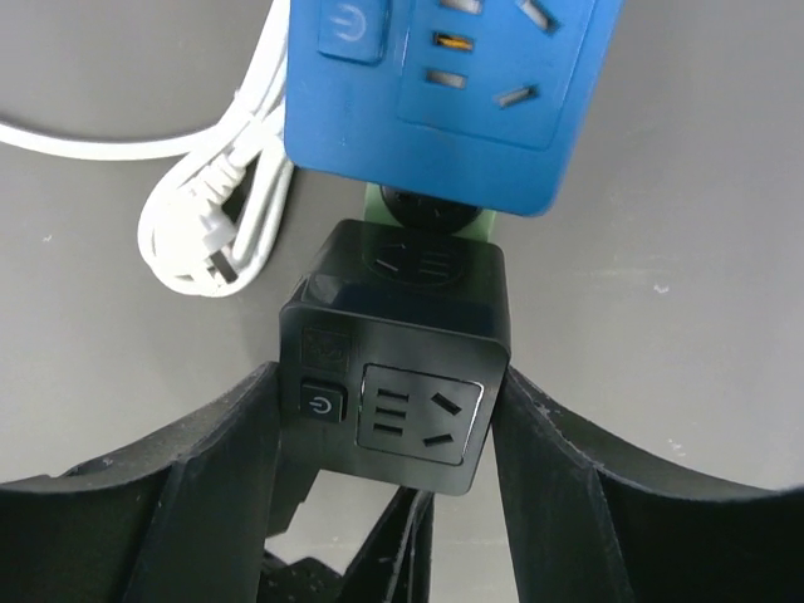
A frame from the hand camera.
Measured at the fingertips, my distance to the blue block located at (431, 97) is 8.1 cm.
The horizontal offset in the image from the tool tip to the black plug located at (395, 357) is 0.2 cm right.
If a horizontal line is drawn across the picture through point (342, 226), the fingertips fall below it.
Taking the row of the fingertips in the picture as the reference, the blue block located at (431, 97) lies above it.
